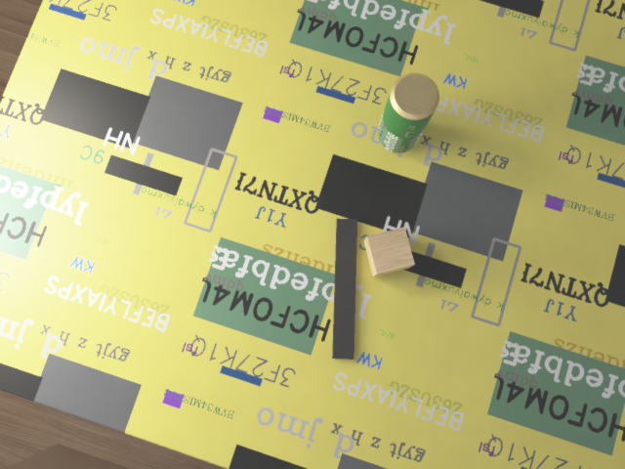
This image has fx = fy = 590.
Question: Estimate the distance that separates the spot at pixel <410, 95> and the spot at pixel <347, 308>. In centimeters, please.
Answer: 26.4 cm

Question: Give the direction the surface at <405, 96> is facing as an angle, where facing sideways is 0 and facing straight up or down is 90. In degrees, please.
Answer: 90 degrees

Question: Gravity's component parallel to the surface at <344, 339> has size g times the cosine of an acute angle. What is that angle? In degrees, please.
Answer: 90 degrees

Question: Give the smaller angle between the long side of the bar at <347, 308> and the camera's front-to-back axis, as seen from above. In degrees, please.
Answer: 4 degrees

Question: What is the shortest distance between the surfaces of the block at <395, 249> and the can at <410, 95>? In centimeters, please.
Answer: 10.2 cm

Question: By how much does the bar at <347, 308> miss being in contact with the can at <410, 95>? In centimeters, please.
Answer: 9.8 cm

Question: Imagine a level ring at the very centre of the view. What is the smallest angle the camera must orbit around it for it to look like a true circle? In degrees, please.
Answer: 8 degrees

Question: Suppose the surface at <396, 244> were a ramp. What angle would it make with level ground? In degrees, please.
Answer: 0 degrees

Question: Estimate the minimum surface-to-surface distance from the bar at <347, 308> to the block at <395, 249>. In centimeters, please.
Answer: 0.9 cm

